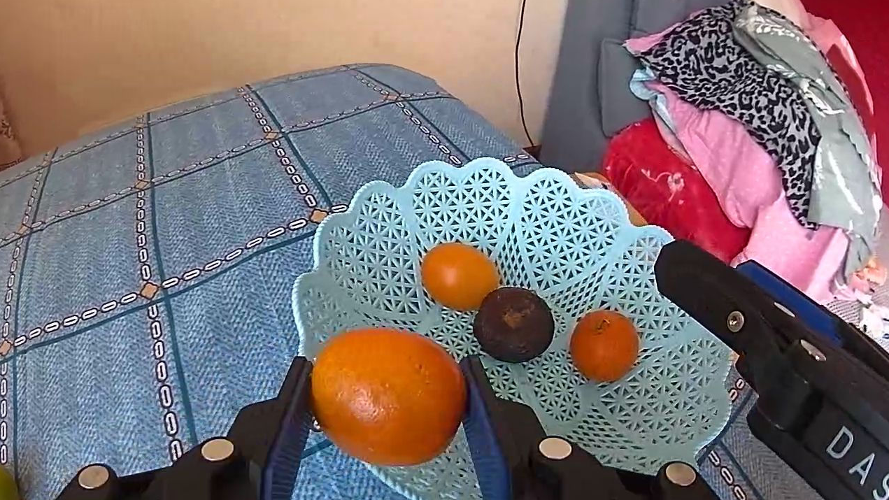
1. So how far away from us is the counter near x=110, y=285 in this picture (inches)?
approx. 9.9 inches
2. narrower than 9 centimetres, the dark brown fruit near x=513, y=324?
yes
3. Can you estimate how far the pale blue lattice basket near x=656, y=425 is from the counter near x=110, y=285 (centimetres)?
approx. 33.5 centimetres
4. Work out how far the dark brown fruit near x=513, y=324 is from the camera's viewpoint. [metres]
approx. 0.206 metres
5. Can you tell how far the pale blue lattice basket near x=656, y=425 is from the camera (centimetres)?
approx. 16.5 centimetres
